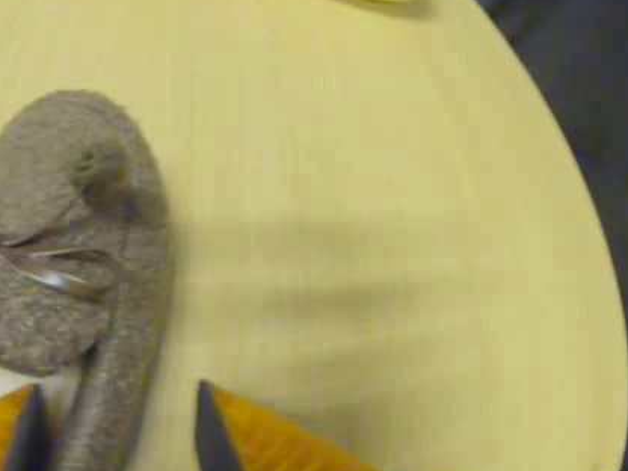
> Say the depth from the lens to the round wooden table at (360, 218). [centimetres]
Close to 26.9 cm.
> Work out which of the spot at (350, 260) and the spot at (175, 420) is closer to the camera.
the spot at (175, 420)
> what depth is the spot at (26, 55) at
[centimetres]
It's 24.6 cm away.
